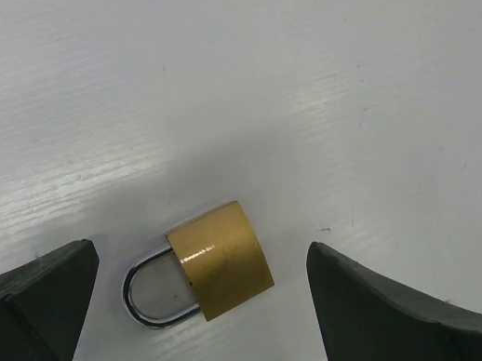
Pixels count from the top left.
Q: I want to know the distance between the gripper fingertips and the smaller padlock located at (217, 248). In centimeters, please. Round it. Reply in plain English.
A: The smaller padlock located at (217, 248) sits 3 centimeters from the gripper's fingertips.
